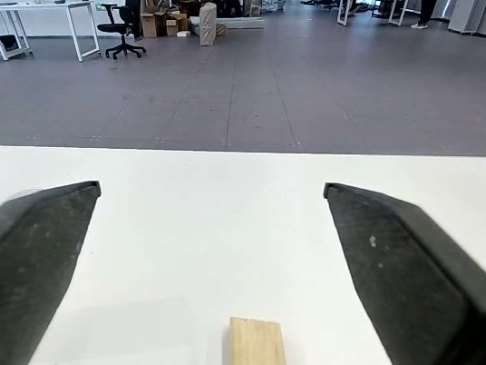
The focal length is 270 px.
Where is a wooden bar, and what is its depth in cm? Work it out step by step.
Location: (257, 353)
Opposite edges: (231, 345), (282, 345)
Span in pixels = 282 - 231 = 51 px
True span ≈ 3.3 cm
Distance from the camera = focal length × true span / span in pixels = 270 × 3.3 / 51 = 17.5 cm
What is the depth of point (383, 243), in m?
0.068
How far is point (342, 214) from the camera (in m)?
0.089
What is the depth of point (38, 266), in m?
0.067
